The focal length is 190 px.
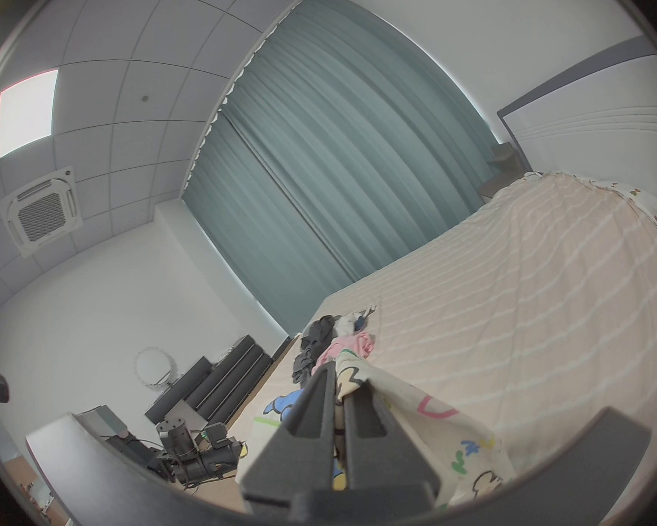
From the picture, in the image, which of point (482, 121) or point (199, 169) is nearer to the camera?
point (482, 121)

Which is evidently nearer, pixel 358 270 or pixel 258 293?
pixel 358 270

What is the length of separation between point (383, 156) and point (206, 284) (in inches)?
104.14

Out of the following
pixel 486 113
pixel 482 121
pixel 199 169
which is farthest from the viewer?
pixel 199 169

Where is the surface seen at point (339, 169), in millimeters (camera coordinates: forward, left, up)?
(1584, -91, 811)

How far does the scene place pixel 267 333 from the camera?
273.4 centimetres

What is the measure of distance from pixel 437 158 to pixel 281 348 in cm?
301.2

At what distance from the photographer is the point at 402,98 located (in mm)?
1151

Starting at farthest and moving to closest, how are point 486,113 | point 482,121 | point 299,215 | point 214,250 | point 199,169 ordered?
point 214,250 → point 199,169 → point 299,215 → point 482,121 → point 486,113

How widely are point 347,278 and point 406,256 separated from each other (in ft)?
2.549

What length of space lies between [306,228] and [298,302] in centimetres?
104.5

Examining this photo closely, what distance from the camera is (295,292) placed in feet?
8.031

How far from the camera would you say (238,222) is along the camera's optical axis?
2323 mm

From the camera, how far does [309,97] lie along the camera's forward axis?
1386 millimetres

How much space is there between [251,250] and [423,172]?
7.012ft

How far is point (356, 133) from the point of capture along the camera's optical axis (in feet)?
4.591

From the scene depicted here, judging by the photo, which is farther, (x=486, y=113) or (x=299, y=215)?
(x=299, y=215)

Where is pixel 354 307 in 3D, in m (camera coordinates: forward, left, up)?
(1.253, -0.171, -0.295)

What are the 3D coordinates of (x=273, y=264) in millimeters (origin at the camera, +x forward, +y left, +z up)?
(2391, 694, -22)

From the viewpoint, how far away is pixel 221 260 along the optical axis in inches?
107.68

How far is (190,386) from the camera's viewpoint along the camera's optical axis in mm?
1710

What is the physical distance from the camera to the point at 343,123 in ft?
4.570

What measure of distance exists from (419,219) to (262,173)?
1614mm
